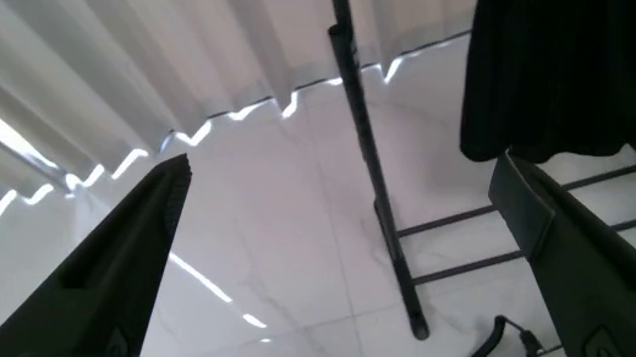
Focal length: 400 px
Of the two, the point at (313, 99) and the point at (33, 75), the farther is the point at (313, 99).
In this image, the depth of the point at (21, 86) is roughly 1194 mm.
From where the picture was taken, the point at (162, 126) is about 1573 mm away.
Depth comparison of the point at (606, 59) and the point at (401, 290): the farther is the point at (401, 290).
The depth of the point at (27, 124) is 1304 mm.
